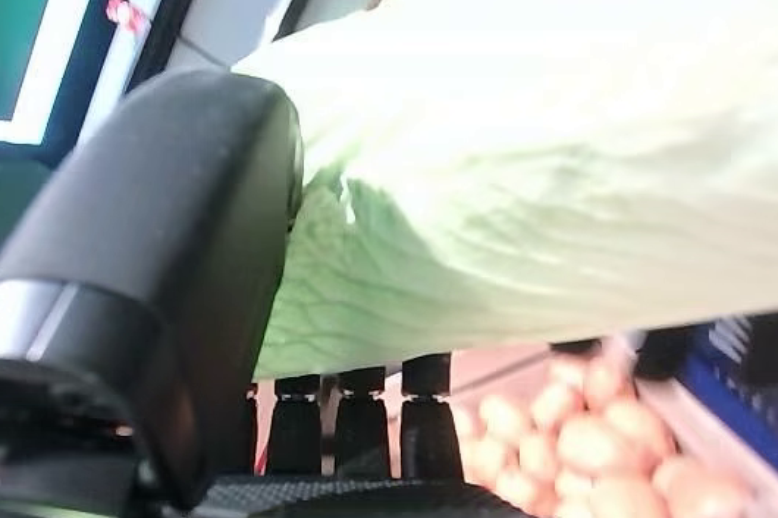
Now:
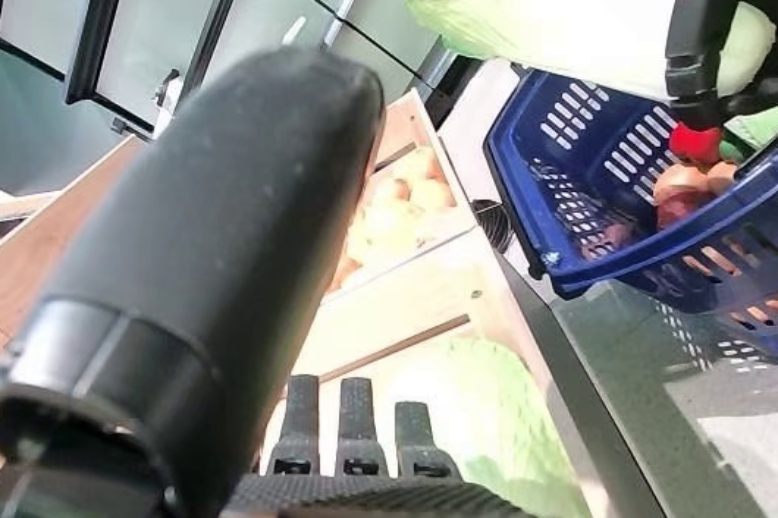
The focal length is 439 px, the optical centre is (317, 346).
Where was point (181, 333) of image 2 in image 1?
moved
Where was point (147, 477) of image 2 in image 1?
on the gripper
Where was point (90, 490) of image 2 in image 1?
on the gripper
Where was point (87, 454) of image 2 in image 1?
on the gripper
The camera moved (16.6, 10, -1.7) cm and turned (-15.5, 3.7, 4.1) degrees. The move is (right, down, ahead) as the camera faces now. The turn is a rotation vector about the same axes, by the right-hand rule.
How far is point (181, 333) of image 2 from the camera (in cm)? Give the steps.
Same point in image 1: it moved, so can't triangulate
Depth by eye ≈ 5.0 cm
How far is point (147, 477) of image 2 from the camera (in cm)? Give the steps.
Same point in image 1: it moves with the camera, so can't triangulate
Depth by eye ≈ 5.0 cm
